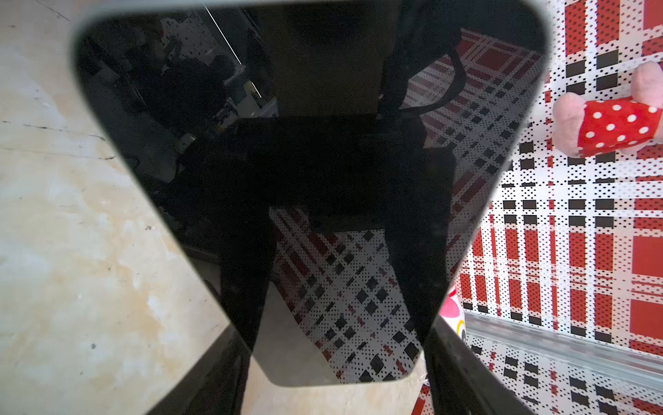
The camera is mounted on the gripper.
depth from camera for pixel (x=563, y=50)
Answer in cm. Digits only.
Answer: 37.5
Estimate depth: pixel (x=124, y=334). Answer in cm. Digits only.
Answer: 14.1
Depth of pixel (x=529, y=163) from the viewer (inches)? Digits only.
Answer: 17.7
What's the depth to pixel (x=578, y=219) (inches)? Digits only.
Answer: 16.7
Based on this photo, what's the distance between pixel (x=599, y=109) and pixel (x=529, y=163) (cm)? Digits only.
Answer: 15.5
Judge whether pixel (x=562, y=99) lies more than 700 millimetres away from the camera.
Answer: No
